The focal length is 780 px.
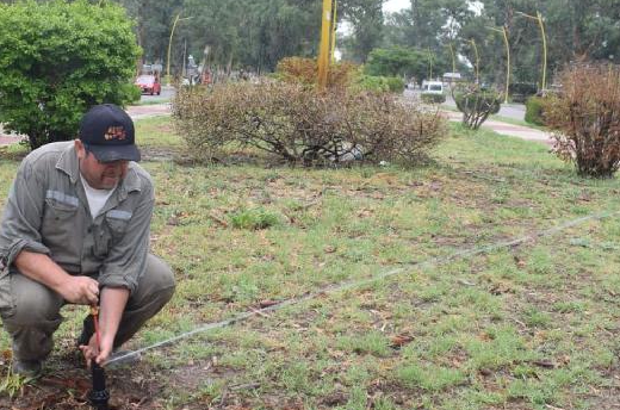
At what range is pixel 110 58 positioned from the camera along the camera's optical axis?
1086 cm

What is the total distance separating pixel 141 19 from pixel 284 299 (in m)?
67.0

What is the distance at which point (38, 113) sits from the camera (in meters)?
10.7

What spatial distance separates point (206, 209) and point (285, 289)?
8.48ft

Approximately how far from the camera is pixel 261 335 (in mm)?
4420

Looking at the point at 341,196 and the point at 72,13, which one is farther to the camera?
the point at 72,13

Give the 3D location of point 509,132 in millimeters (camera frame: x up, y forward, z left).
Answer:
(2081, 22962, -5702)

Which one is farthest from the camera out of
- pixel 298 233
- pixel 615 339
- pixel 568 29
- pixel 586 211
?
pixel 568 29

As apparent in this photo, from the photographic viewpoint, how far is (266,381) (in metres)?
3.82

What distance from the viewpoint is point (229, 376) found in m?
3.87

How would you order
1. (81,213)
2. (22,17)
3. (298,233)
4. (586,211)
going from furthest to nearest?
1. (22,17)
2. (586,211)
3. (298,233)
4. (81,213)

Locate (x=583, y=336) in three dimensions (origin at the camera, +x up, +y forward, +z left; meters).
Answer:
(-0.75, 4.67, -1.56)

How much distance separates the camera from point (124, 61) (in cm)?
1123

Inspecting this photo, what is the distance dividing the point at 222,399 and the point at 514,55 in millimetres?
81428

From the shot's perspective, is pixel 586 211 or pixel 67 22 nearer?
pixel 586 211

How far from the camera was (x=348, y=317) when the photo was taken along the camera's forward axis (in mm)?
4800

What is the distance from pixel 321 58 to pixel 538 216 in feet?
23.9

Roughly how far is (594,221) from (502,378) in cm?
455

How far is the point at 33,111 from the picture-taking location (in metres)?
10.6

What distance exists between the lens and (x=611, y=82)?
34.8 feet

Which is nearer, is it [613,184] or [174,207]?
[174,207]

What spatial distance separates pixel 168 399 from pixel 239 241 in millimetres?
3041

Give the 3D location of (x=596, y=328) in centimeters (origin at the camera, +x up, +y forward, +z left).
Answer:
(-72, 482, -169)
